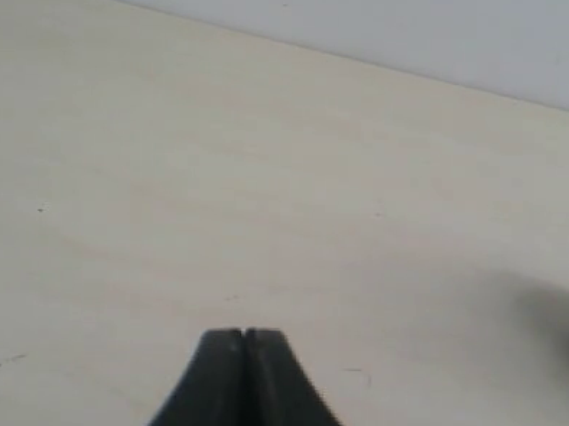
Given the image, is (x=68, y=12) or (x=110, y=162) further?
(x=68, y=12)

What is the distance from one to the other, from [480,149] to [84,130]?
0.312m

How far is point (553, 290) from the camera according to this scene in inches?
17.92

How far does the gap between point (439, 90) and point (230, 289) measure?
35.1cm

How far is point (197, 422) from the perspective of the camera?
0.281 ft

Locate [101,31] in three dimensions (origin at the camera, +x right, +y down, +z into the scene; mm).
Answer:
(-159, -159, 609)

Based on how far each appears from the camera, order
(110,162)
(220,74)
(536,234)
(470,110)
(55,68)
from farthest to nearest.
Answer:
(470,110)
(220,74)
(55,68)
(536,234)
(110,162)

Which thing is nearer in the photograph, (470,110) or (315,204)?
(315,204)

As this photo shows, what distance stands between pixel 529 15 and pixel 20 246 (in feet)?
1.552

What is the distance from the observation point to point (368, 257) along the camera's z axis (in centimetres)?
44.1

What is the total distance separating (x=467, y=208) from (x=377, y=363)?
177 millimetres

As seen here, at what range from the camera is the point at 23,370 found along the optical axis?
321 mm

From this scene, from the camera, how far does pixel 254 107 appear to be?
560 millimetres

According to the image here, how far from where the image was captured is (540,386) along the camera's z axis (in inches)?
15.28

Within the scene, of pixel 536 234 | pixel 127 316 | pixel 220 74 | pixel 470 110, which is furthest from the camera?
pixel 470 110

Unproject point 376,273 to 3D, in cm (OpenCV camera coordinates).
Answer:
(5.5, 3.6, 43.1)

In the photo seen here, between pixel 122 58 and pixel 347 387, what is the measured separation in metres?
0.350

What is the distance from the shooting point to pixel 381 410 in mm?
350

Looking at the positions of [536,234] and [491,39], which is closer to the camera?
[536,234]

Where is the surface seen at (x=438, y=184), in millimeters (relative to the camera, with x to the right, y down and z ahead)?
(112, -21, 527)

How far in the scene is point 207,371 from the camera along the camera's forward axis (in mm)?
99

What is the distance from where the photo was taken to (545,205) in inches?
21.07

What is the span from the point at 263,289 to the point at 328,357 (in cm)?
5.4
